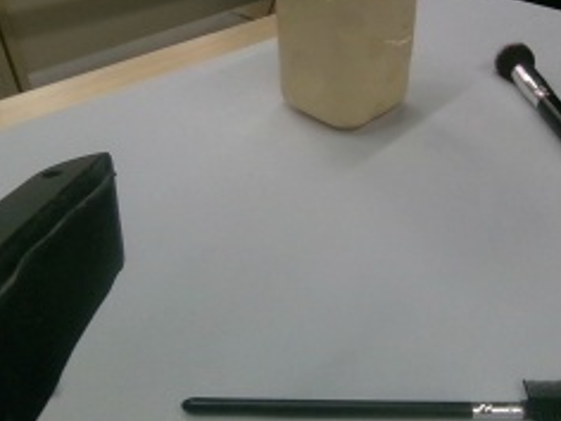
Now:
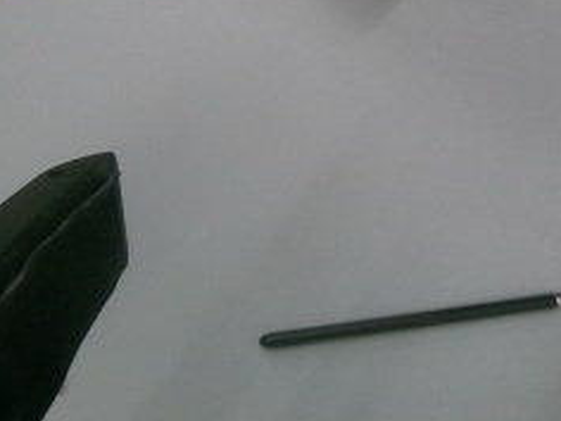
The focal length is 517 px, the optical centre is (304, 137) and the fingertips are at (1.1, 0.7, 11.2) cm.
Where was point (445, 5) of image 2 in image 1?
[419, 157]
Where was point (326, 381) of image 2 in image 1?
out of view
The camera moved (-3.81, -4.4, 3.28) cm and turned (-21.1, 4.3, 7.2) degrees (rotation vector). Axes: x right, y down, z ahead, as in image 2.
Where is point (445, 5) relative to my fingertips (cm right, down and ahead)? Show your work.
Match in image 1: (419, 157)
Lens distortion: small
Corrected for the turn = (419, 157) rotated by (21.1, -4.3, -7.2) degrees = (373, -52)
Parallax in x = 373 - 445 = -72 px
Pixels from centre = 373 - 304 = 69 px
Depth = (focal length * move right - pixels from centre * move ahead) / parallax = (517 * (-3.81) - 69 * 3.28) / (-72) = (-1969.77 - 226.32) / (-72) = -2196.09 / (-72) = 30.5 cm
Right of the camera = (x - centre x) * depth / focal length = (445 - 304) * 30.5 / 517 = 8.3 cm
Down from the camera = (y - centre y) * depth / focal length = (5 - 137) * 30.5 / 517 = -7.8 cm
Offset = (right, down, depth) - fingertips = (8.3, -7.8, 30.5) - (1.1, 0.7, 11.2) = (7.2, -8.5, 19.3) cm
Between the fingers? no
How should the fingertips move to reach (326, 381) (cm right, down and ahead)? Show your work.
Match in image 1: out of view, so can't triangulate
Depth by eye ~ 18.6 cm
Right of the camera = (x - centre x) * depth / focal length = (326 - 304) * 18.6 / 517 = 0.8 cm
Down from the camera = (y - centre y) * depth / focal length = (381 - 137) * 18.6 / 517 = 8.8 cm
Offset = (right, down, depth) - fingertips = (0.8, 8.8, 18.6) - (1.1, 0.7, 11.2) = (-0.3, 8.1, 7.4) cm
Between the fingers? no
